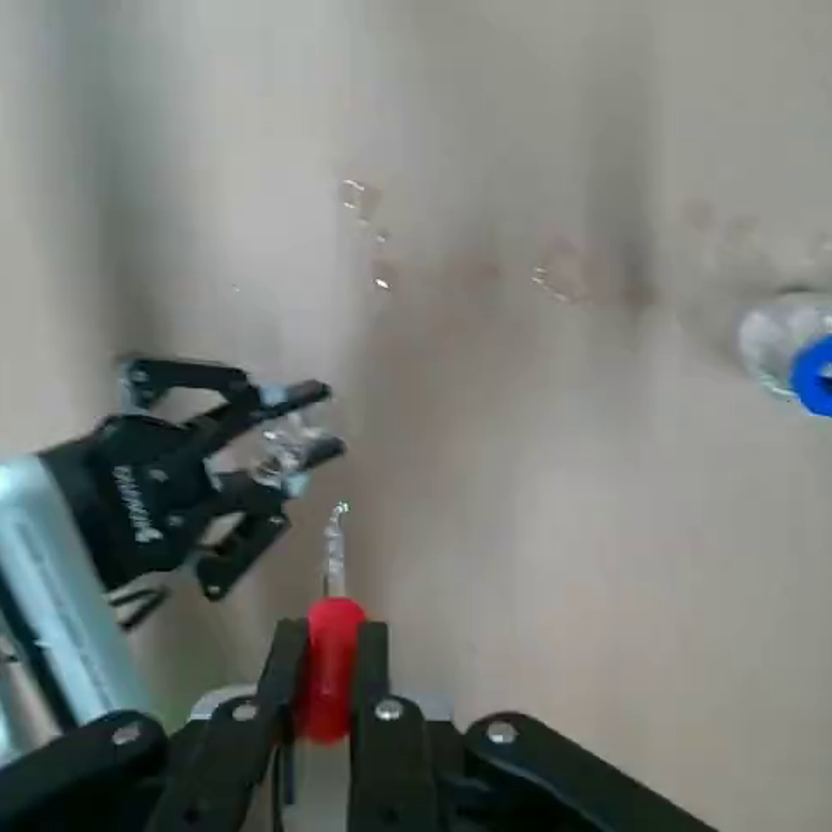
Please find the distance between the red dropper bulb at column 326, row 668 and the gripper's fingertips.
About 1.4 cm.

